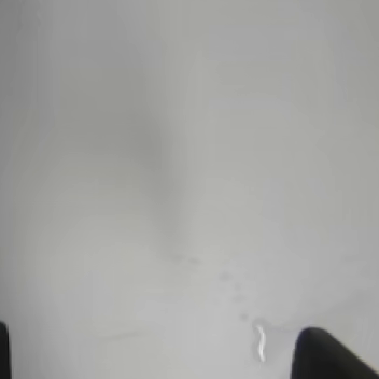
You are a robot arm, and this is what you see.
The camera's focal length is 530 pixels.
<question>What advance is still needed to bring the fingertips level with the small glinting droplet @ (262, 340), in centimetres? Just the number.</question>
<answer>13.4</answer>
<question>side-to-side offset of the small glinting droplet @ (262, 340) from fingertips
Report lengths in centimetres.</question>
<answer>right: 5.7</answer>
